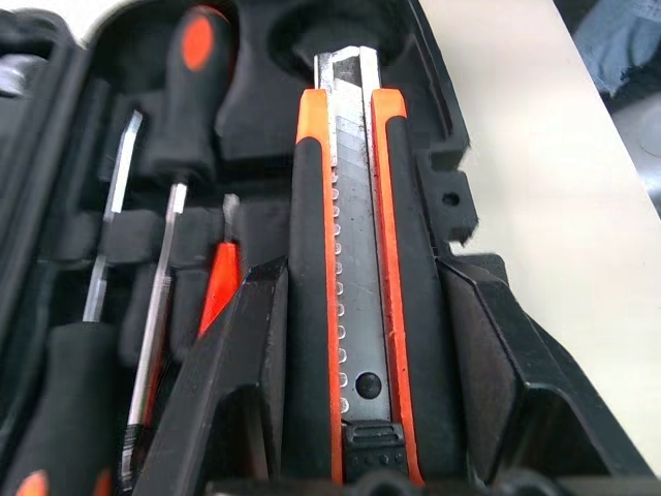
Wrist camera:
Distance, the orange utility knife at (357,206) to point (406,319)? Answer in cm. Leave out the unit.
3.3
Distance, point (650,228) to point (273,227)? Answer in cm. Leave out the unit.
13.0
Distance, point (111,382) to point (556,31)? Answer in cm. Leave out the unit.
23.0
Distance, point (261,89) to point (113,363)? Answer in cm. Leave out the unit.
10.5
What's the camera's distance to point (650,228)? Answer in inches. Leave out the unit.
5.5
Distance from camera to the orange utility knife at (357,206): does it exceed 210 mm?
Nope.
